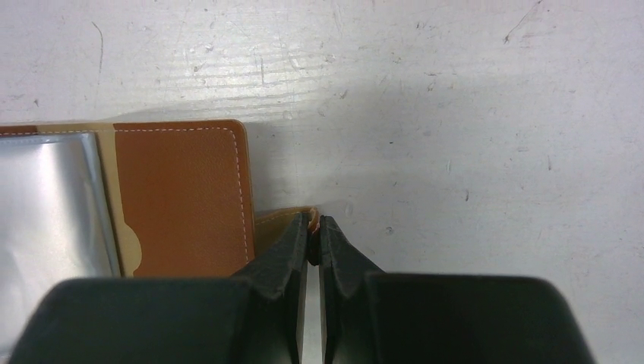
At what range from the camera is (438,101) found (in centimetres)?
14.1

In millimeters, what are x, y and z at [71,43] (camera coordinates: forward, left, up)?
(137, 104, 58)

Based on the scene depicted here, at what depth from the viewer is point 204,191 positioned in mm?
132

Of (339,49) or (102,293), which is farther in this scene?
(339,49)

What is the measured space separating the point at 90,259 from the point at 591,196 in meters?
0.230

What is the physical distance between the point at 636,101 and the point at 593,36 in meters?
0.035

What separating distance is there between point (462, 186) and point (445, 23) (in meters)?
0.070

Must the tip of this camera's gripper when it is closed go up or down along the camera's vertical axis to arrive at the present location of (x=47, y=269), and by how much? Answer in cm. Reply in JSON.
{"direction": "down", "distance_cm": 2.3}

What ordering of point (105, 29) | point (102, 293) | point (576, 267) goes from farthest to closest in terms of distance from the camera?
point (576, 267)
point (105, 29)
point (102, 293)

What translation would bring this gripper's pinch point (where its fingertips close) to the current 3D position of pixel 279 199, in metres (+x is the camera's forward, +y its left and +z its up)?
(0.001, 0.015, 0.010)

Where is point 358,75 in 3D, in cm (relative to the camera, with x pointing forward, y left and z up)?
(13.9, -1.7, 4.5)

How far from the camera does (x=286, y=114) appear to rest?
143 mm

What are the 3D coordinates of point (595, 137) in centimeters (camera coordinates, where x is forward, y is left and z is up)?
(14.4, -12.2, 1.9)

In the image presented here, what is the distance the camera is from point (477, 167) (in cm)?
14.7

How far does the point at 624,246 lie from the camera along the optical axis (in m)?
0.155

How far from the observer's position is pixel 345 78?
0.140 metres

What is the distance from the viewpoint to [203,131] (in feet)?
0.414

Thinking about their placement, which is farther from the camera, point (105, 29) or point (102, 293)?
point (105, 29)

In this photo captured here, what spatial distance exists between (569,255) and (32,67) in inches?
10.11

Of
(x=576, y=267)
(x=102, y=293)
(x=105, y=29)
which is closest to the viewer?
(x=102, y=293)

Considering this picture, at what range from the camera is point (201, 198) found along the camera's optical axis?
13.3cm

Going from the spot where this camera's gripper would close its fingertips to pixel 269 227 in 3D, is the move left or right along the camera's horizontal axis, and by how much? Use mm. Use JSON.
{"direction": "left", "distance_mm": 19}

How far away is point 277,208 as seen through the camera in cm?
15.1

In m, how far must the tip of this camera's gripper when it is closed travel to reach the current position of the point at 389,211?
0.036

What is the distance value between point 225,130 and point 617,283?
0.196 meters

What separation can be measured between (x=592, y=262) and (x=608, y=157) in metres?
0.051

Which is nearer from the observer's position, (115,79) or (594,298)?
(115,79)
